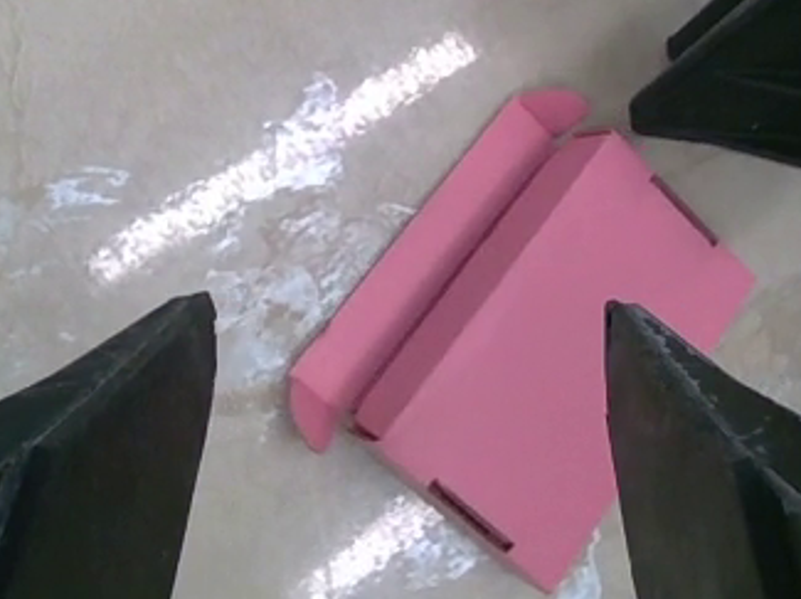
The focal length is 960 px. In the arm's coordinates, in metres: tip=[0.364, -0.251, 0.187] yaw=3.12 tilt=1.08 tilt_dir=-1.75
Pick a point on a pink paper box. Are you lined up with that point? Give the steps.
Pink paper box: at (462, 353)
Going straight down, the gripper lands at: (276, 343)
Gap right in the picture: about 0.052 m
Gap up in the picture: about -0.003 m
Picture right, in the arm's axes = (cos(yaw), sin(yaw)) = (cos(3.12), sin(3.12)) = (-1.000, 0.022)
Picture up, in the arm's axes = (-sin(yaw), cos(yaw)) = (-0.022, -1.000)
Move = gap right * picture right + gap up * picture up = 0.052 * (-1.000, 0.022) + (-0.003) * (-0.022, -1.000) = (-0.052, 0.004) m
Goal = tip + move = (0.364, -0.251) + (-0.052, 0.004) = (0.312, -0.247) m
Distance to move = sqrt((-0.052)^2 + 0.004^2) = 0.052 m
Lined up (within 0.02 m)? 0.052 >= 0.02, so no
